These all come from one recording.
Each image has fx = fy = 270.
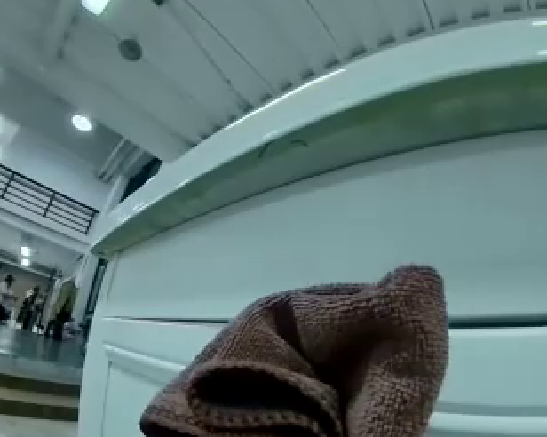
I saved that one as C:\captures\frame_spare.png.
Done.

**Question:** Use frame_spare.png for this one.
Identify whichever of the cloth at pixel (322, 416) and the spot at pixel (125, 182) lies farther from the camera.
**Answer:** the spot at pixel (125, 182)

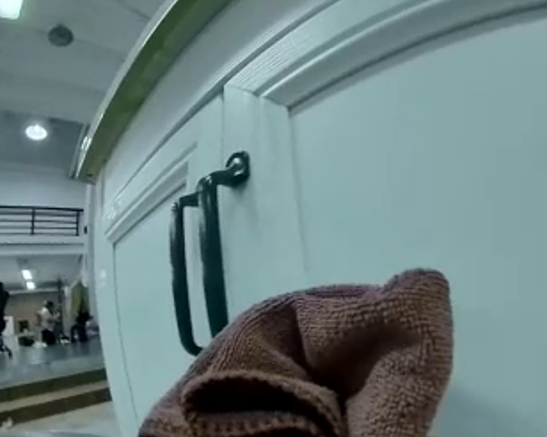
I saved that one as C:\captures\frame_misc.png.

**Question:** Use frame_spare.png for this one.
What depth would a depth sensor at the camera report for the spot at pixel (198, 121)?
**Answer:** 3170 mm

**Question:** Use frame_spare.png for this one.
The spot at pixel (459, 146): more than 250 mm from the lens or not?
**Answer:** nope

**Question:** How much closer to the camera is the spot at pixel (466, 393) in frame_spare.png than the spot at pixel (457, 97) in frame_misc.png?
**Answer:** 20 mm

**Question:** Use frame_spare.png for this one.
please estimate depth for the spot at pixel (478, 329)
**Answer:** 73 mm

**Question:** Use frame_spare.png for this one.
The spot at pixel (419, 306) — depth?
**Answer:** 57 mm

